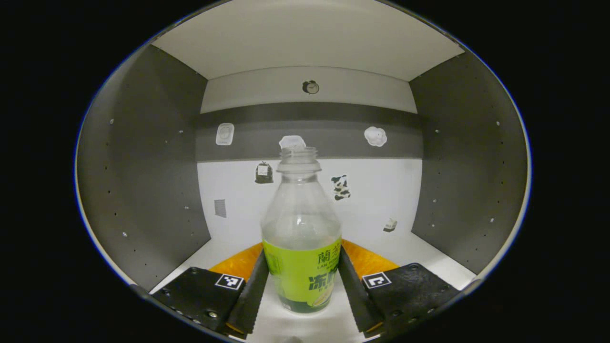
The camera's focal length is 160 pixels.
Input: Camera distance of pixel (328, 263)?
Output: 94 mm
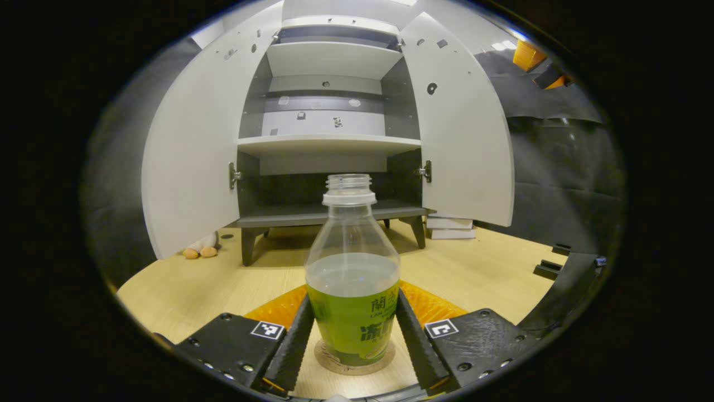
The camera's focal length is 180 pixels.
Input: Camera distance of pixel (421, 125)?
Output: 406 mm
